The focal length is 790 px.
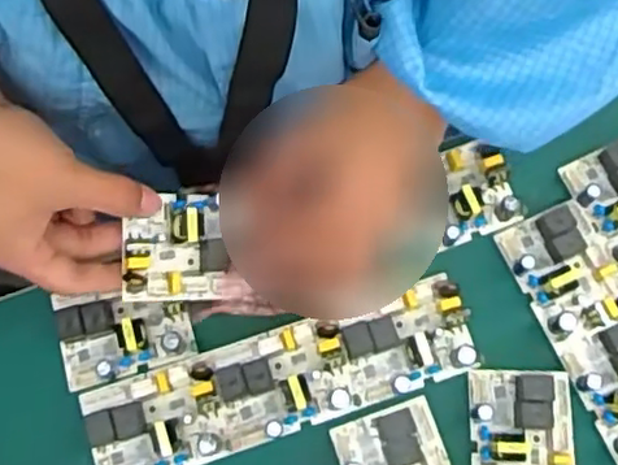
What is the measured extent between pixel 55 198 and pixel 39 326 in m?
0.14

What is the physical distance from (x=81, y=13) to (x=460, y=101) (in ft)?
0.58

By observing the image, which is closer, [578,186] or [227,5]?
[227,5]

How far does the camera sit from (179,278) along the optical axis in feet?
1.50

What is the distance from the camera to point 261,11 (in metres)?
0.34

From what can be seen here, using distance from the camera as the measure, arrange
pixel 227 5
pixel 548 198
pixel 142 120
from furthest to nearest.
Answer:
pixel 548 198 → pixel 142 120 → pixel 227 5

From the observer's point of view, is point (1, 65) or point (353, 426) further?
point (353, 426)

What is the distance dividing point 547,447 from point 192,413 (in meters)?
0.21

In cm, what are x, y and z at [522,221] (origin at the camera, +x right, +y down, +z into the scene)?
(14.1, -0.7, 51.9)

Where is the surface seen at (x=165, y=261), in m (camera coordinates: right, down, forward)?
(-0.083, 0.017, 0.459)

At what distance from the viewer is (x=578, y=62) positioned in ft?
1.26

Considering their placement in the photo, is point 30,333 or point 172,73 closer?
point 172,73

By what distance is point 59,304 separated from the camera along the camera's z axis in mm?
504

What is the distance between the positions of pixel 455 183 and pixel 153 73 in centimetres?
22.6

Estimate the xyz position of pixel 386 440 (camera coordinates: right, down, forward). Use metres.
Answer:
(0.046, 0.125, 0.479)

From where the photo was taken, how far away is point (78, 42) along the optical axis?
363 mm

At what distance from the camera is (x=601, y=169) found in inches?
20.84

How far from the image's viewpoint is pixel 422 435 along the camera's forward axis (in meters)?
0.48

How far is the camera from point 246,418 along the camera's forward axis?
48.8cm

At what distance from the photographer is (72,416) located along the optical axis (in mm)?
492

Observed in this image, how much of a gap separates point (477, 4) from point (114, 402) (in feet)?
1.02

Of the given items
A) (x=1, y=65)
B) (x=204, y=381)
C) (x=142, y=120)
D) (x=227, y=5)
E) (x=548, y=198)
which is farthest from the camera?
(x=548, y=198)

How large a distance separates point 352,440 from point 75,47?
27.8 cm
